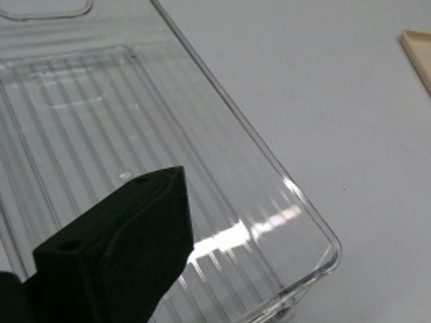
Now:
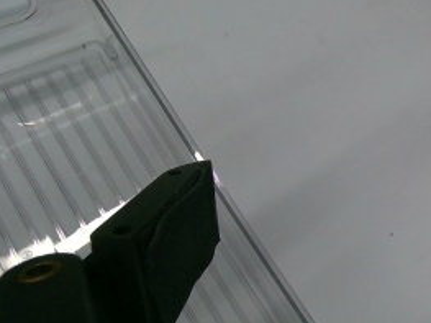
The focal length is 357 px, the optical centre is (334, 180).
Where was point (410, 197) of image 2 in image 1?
[360, 172]
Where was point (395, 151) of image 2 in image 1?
[347, 142]
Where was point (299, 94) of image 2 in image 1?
[271, 100]
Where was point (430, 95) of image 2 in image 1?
[373, 110]
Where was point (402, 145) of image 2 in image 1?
[352, 138]
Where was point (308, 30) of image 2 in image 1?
[280, 64]
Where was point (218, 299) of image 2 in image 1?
[196, 226]
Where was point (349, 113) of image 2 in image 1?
[310, 116]
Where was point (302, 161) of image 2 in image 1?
[272, 141]
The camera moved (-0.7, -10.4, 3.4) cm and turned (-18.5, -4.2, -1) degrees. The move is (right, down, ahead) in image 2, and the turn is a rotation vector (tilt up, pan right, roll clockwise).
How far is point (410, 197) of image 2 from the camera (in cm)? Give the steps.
In image 1: (360, 172)
Lens distortion: small
With the camera's turn undone = (360, 172) rotated by (18.5, 4.2, 1) degrees = (390, 52)
Shift in y = 52 - 197 = -145 px
Pixels from centre = 52 - 180 = -128 px
Depth = (focal length × move down - pixels from centre × move ahead) / shift = (357 × (-10.4) - (-128) × 3.4) / (-145) = (-3712.8 - (-435.2)) / (-145) = -3277.6 / (-145) = 22.6 cm
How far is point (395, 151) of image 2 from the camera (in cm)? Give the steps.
In image 1: (347, 142)
Lens distortion: small
With the camera's turn undone = (347, 142) rotated by (18.5, 4.2, 1) degrees = (378, 17)
Shift in y = 17 - 151 = -134 px
Pixels from centre = 17 - 180 = -163 px
Depth = (focal length × move down - pixels from centre × move ahead) / shift = (357 × (-10.4) - (-163) × 3.4) / (-134) = (-3712.8 - (-554.2)) / (-134) = -3158.6 / (-134) = 23.6 cm
